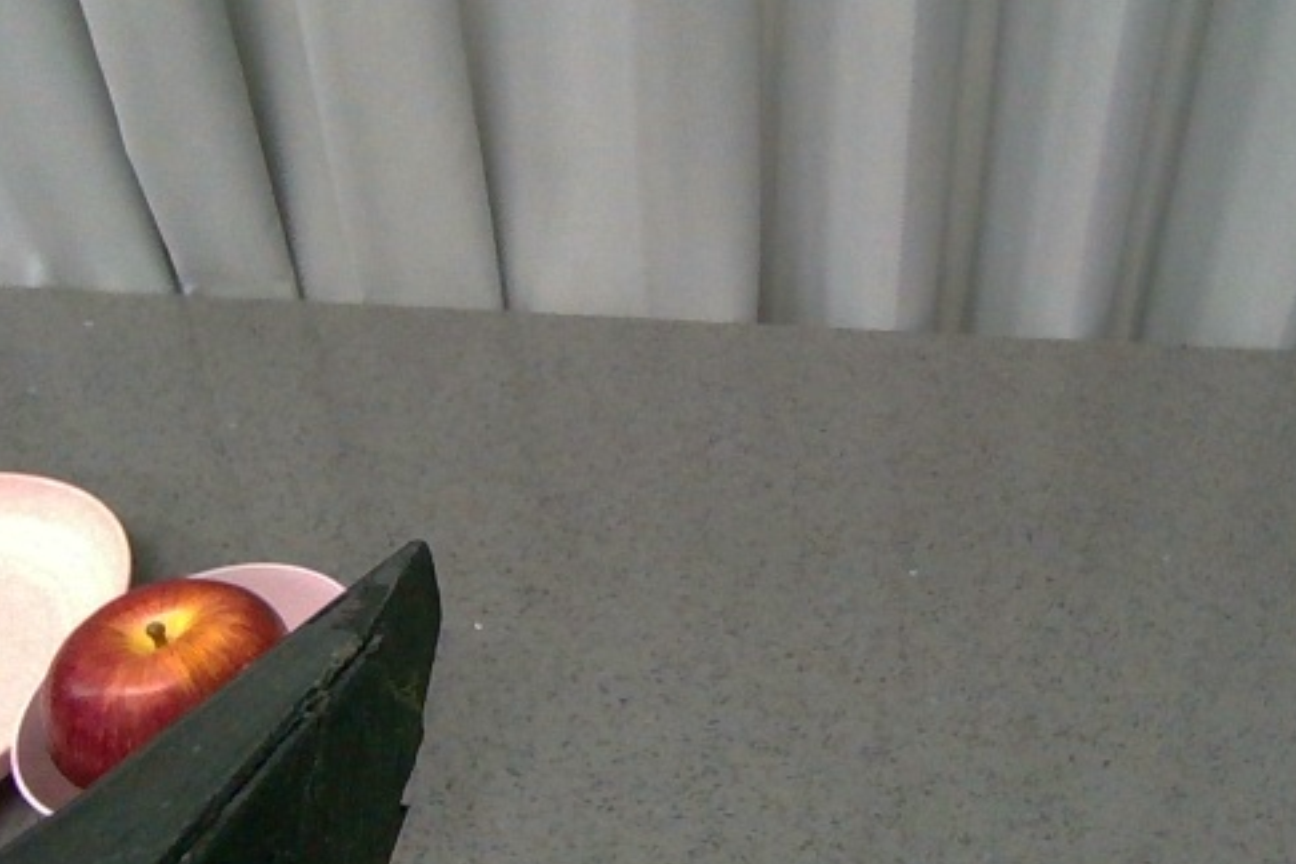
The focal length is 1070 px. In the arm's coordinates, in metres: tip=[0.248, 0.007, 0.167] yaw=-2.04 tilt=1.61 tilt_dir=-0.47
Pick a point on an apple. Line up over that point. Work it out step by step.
Apple: pixel (161, 673)
Going straight down, the gripper lands: below the picture
Gap right in the picture ~ -0.215 m
Gap up in the picture ~ 0.184 m
Picture right, in the arm's axes = (cos(yaw), sin(yaw)) = (cos(-2.04), sin(-2.04)) = (-0.452, -0.892)
Picture up, in the arm's axes = (-sin(yaw), cos(yaw)) = (0.892, -0.452)
Move = gap right * picture right + gap up * picture up = -0.215 * (-0.452, -0.892) + 0.184 * (0.892, -0.452) = (0.261, 0.109) m
New position = tip + move = (0.248, 0.007) + (0.261, 0.109) = (0.509, 0.116) m
Length of the move = sqrt(0.261**2 + 0.109**2) = 0.283 m
Lined up before the move (within 0.02 m)? 0.283 >= 0.02, so no
